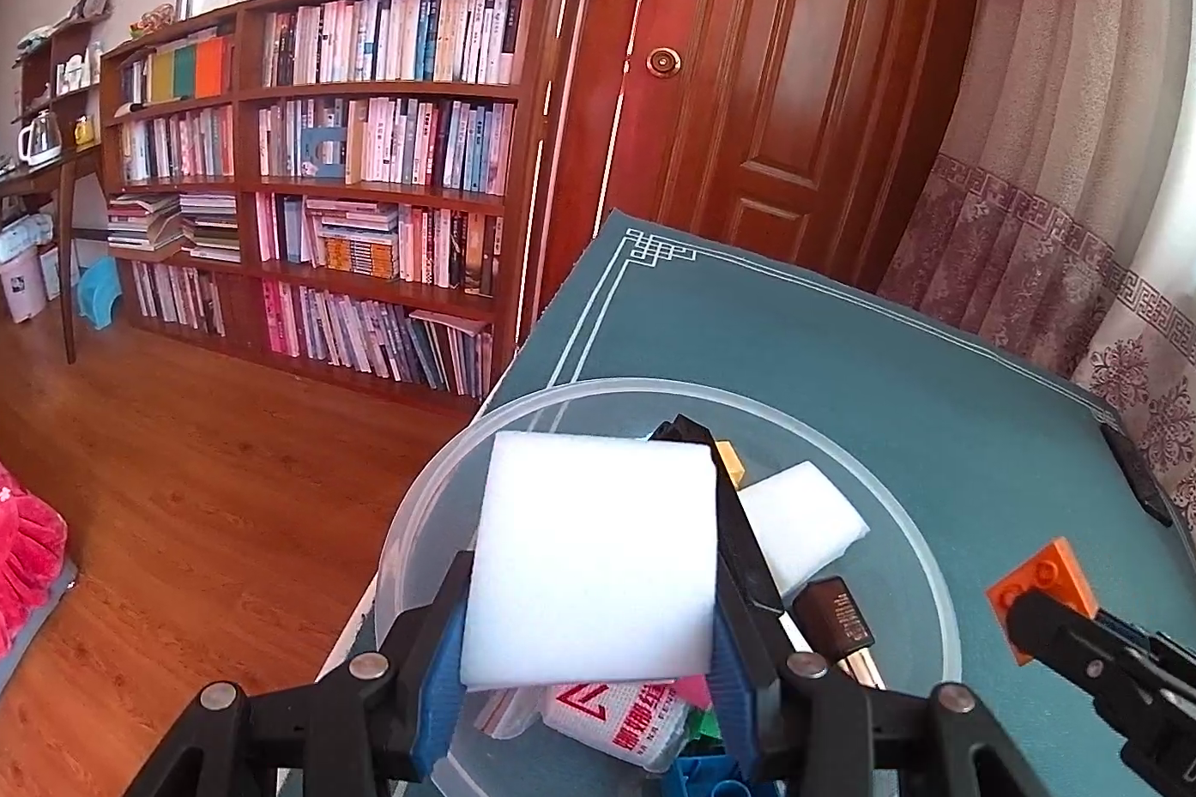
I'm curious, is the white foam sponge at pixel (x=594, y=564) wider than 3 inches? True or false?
false
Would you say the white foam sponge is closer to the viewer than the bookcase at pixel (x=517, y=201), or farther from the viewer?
closer
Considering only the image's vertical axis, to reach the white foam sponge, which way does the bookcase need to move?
down
